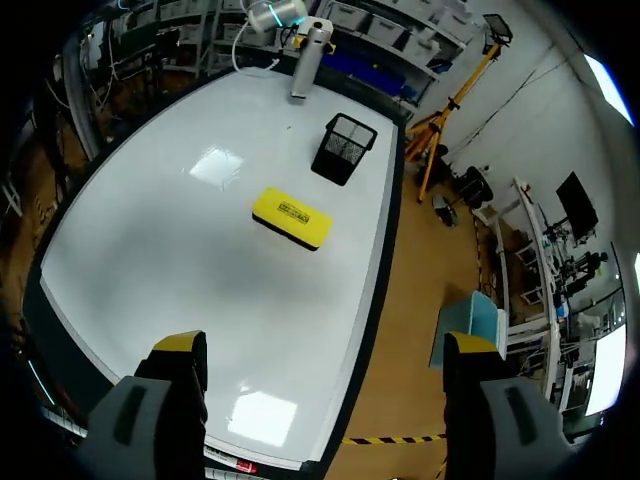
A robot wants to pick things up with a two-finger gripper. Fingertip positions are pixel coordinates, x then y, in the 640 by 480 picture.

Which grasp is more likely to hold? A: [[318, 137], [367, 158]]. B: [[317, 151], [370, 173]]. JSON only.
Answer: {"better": "A", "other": "slips"}

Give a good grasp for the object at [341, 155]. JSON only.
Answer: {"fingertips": [[324, 129], [369, 153]]}

